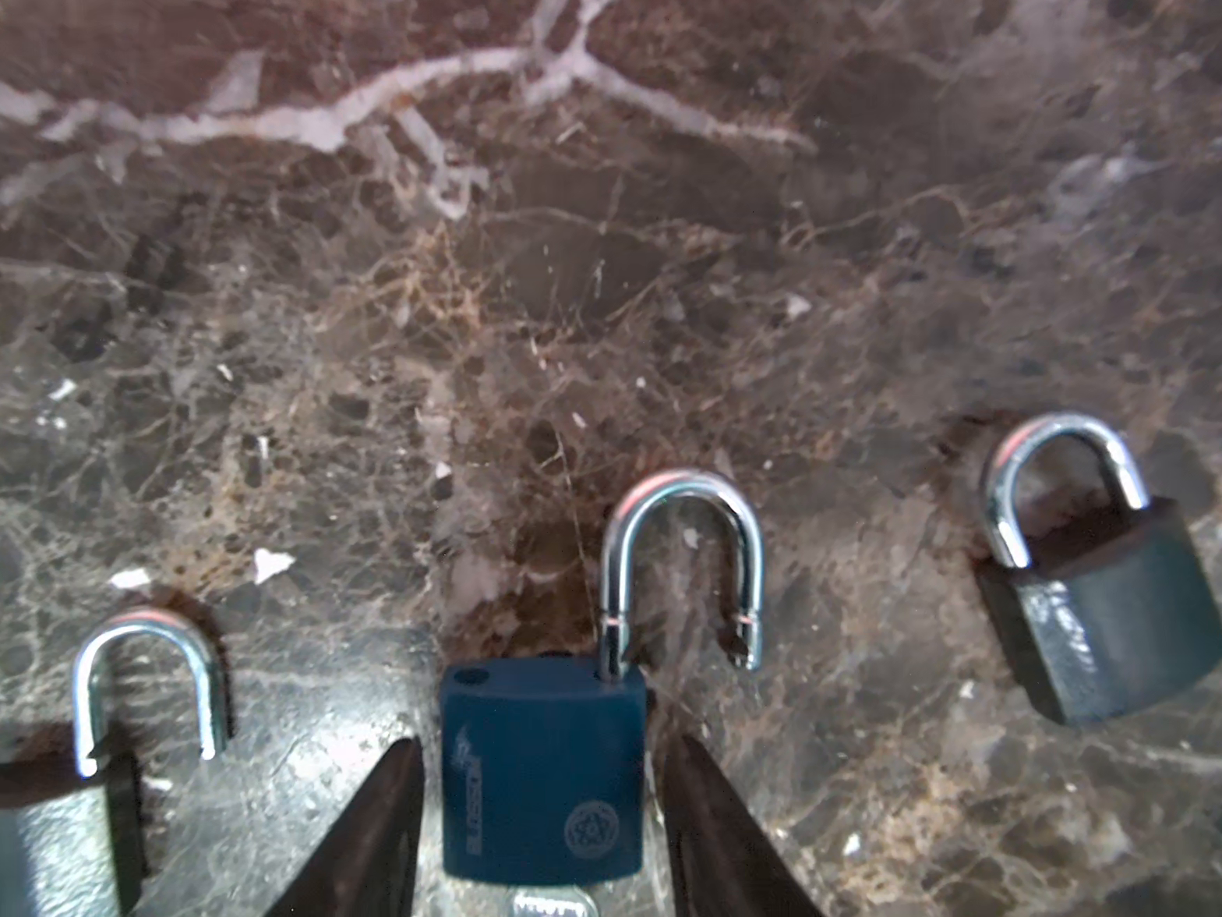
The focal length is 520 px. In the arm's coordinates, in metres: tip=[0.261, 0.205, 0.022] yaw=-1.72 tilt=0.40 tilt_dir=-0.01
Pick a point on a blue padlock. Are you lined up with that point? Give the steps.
Blue padlock: at (542, 783)
Going straight down, the gripper lands at: (533, 766)
Error right in the picture ≈ 0.002 m
Error up in the picture ≈ -0.002 m
Picture right, in the arm's axes = (cos(yaw), sin(yaw)) = (cos(-1.72), sin(-1.72)) = (-0.149, -0.989)
Picture up, in the arm's axes = (-sin(yaw), cos(yaw)) = (0.989, -0.149)
Move = error right · picture right + error up · picture up = 0.002 · (-0.149, -0.989) + (-0.002) · (0.989, -0.149) = (-0.002, -0.002) m
New position = tip + move = (0.261, 0.205) + (-0.002, -0.002) = (0.259, 0.203) m
Distance to move = √((-0.002)² + (-0.002)²) = 0.003 m
Lined up (within 0.02 m)? 0.003 < 0.02, so yes
